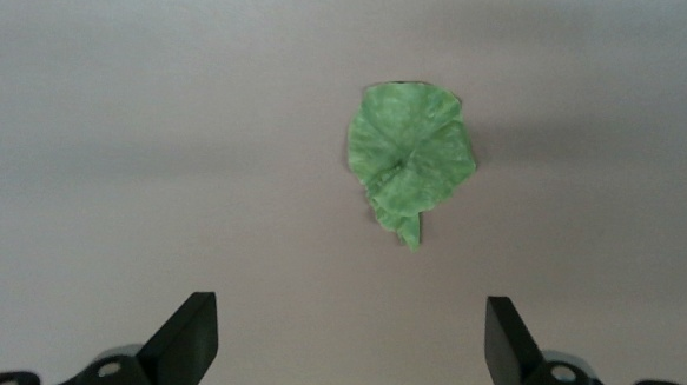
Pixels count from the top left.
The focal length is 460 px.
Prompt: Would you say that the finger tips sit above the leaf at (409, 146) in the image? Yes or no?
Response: No.

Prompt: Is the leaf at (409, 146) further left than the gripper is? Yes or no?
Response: no

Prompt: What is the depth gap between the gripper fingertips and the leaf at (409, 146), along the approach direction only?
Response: About 21.8 centimeters, forward only.

